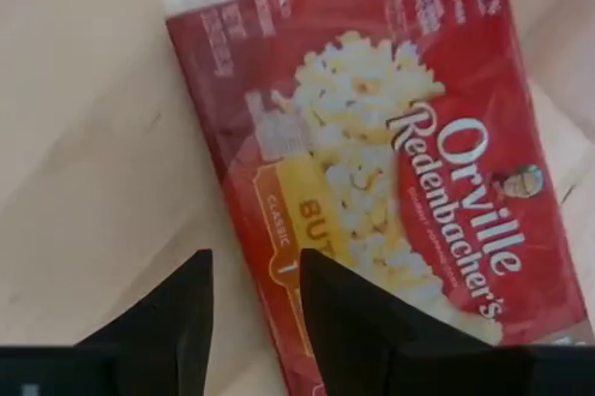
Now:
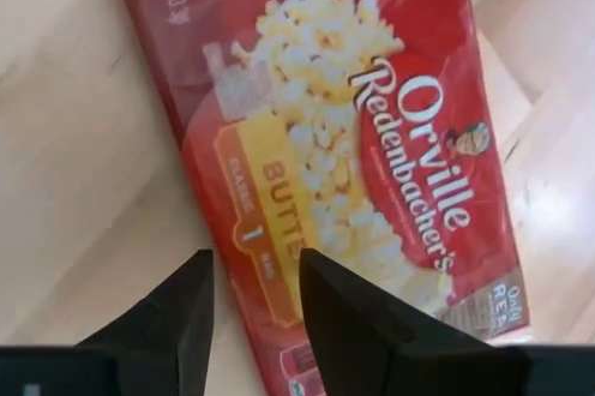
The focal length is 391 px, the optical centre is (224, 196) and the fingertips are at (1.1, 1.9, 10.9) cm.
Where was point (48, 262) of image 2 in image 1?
[97, 295]
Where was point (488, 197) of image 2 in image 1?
[543, 242]
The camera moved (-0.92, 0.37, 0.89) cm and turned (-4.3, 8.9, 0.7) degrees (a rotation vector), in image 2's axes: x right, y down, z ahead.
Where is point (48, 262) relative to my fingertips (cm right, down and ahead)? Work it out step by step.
Same point in image 1: (97, 295)
Lens distortion: small
Corrected for the turn = (97, 295) rotated by (4.3, -8.9, -0.7) degrees = (30, 272)
Parallax in x = 30 - 48 = -18 px
Pixels from centre = 30 - 224 = -194 px
Depth = (focal length × move right - pixels from centre × move ahead) / parallax = (391 × (-0.92) - (-194) × 0.89) / (-18) = (-359.72 - (-172.66)) / (-18) = -187.06 / (-18) = 10.4 cm
Right of the camera = (x - centre x) × depth / focal length = (48 - 224) × 10.4 / 391 = -4.7 cm
Down from the camera = (y - centre y) × depth / focal length = (262 - 196) × 10.4 / 391 = 1.8 cm
From the fingertips = (right, down, depth) - fingertips = (-4.7, 1.8, 10.4) - (1.1, 1.9, 10.9) = (-5.8, -0.1, -0.5) cm
Between the fingers? no
